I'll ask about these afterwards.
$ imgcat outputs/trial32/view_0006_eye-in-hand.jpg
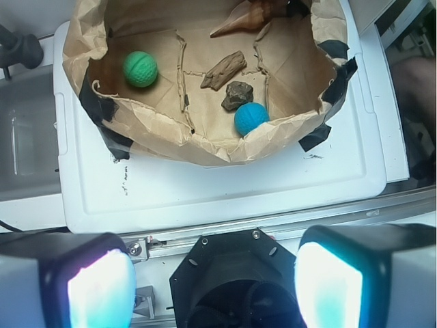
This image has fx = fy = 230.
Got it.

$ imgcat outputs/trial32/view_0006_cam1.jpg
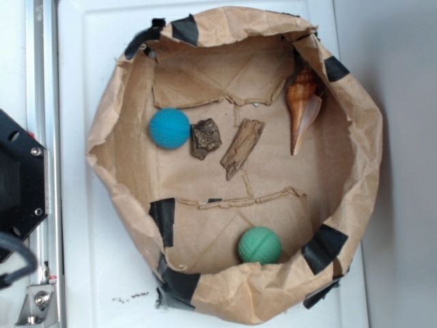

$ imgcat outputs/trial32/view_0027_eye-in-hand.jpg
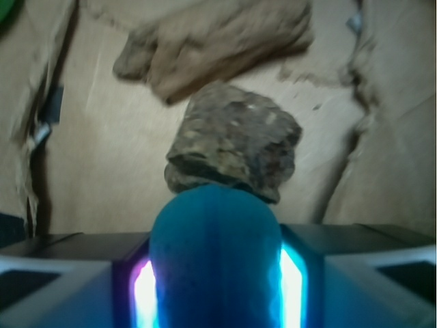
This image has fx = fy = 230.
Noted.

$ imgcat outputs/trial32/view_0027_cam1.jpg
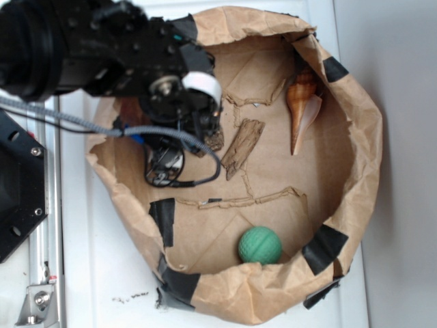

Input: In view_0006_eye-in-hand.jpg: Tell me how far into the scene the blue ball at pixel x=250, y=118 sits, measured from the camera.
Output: 9.8 in
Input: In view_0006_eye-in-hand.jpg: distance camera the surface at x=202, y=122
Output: 11.2 in
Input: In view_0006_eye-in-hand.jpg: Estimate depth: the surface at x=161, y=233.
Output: 10.9 in
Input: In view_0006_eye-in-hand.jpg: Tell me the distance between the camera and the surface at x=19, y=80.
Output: 12.2 in
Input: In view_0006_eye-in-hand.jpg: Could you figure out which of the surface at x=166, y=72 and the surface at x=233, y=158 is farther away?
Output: the surface at x=166, y=72
